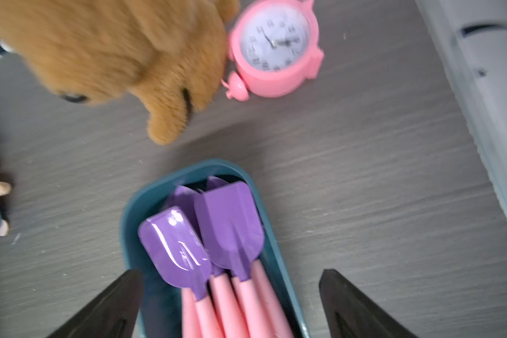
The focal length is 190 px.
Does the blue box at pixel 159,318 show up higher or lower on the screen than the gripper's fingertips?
Lower
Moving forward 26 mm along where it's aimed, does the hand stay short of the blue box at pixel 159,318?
Yes
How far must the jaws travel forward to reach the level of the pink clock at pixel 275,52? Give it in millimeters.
214 mm
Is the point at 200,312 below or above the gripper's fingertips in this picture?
Below
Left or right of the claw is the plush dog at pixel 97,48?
Left
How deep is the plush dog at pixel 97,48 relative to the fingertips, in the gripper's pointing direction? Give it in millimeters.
95 mm
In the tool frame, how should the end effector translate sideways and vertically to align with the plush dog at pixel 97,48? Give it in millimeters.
101 mm left, 100 mm up
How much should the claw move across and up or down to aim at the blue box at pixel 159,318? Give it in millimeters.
89 mm left, 154 mm down
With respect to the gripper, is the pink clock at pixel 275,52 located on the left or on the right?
Right
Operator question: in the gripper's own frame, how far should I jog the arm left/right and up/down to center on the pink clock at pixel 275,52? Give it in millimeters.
49 mm right, 106 mm up
